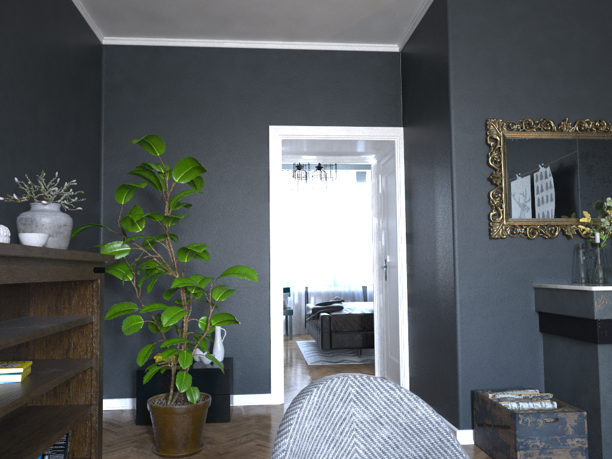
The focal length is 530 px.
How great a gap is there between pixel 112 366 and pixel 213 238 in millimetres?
1284

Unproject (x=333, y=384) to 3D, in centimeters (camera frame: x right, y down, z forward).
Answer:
(7, 35, 128)

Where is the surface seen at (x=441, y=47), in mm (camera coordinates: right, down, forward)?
(908, -1278, 3555)

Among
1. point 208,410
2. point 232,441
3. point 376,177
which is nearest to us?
point 232,441

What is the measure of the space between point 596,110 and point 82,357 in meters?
3.50

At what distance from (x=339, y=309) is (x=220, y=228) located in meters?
2.54

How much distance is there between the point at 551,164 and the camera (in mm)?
3408

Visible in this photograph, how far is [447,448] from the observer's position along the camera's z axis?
1243 mm

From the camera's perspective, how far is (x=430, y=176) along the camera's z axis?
3806 millimetres

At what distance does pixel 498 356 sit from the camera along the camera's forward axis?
10.9 ft

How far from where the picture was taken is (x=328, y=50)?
452 centimetres

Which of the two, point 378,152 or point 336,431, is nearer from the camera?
point 336,431

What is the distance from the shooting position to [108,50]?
4.36 meters

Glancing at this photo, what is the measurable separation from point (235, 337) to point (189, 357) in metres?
1.20

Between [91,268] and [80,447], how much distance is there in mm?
979

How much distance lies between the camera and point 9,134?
107 inches

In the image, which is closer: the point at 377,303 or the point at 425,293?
the point at 425,293

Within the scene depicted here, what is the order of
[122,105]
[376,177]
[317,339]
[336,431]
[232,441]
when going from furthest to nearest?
1. [317,339]
2. [376,177]
3. [122,105]
4. [232,441]
5. [336,431]

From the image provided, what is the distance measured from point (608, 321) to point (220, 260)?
9.09 feet

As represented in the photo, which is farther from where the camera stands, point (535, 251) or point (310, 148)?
point (310, 148)

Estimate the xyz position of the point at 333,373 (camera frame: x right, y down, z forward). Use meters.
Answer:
(0.28, 1.41, 5.49)

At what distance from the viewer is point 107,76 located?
4.34 meters

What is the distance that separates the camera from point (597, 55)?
11.5 feet
